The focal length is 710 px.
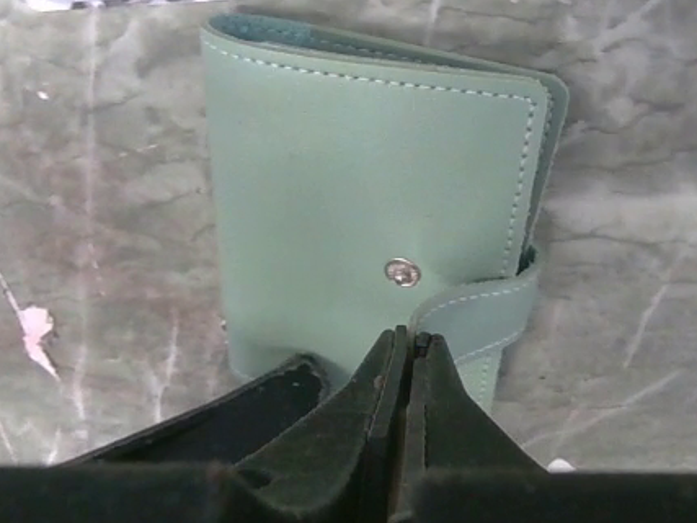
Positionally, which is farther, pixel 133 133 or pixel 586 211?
pixel 133 133

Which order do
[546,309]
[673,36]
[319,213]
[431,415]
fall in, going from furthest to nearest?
[546,309]
[319,213]
[673,36]
[431,415]

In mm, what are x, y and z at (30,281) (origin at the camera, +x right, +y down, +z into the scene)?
(-97, 6, 232)

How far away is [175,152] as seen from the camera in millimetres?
188

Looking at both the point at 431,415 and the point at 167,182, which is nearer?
the point at 431,415

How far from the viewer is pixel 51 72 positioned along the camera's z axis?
7.22 inches

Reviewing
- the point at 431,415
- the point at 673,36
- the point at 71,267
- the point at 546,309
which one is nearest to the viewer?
the point at 431,415

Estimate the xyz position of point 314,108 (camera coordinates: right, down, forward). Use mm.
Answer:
(-7, -32, 149)

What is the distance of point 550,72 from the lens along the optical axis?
0.489ft

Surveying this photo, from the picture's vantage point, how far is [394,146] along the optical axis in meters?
0.147

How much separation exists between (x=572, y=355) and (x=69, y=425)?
0.187 metres

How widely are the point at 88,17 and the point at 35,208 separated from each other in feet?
0.213

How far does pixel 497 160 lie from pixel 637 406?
100mm

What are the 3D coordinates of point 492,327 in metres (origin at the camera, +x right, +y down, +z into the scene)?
(0.034, 0.016, 0.165)

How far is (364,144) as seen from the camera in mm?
149

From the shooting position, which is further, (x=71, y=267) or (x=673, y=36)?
(x=71, y=267)

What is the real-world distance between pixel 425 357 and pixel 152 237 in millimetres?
112

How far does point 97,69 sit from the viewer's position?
17.9cm

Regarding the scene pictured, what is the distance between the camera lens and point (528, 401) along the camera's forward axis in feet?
0.686

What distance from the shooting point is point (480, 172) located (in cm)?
14.6

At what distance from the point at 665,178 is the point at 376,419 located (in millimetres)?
101

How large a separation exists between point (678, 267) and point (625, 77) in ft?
0.172

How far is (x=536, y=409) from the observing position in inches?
8.28
